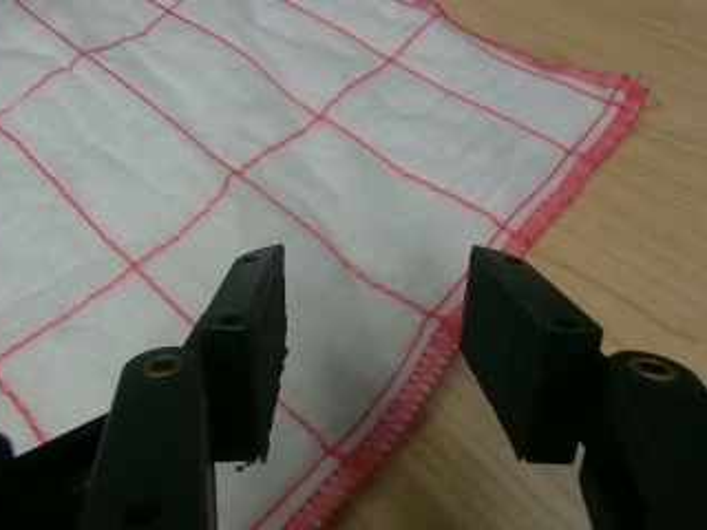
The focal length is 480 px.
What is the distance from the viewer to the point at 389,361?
141 mm

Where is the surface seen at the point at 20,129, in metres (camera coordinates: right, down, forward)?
(-0.134, -0.055, 0.185)

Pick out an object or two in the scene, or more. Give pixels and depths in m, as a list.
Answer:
- hem (436, 354): 0.143 m

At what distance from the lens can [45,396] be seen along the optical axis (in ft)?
0.429

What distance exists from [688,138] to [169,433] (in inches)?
8.55

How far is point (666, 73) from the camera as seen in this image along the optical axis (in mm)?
214

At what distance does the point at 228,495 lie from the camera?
120mm

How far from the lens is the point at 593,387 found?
7.5cm

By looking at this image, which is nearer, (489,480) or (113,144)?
(489,480)

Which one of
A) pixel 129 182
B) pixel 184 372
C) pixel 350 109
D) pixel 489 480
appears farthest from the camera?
pixel 350 109

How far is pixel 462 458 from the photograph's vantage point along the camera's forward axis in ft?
0.420

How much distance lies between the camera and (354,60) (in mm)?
212

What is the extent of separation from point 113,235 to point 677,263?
189mm

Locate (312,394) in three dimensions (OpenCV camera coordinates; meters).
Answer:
(-0.012, 0.037, 0.135)

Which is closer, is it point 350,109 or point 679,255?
point 679,255

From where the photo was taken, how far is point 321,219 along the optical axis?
16.6 centimetres

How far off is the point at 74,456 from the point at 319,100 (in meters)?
0.166
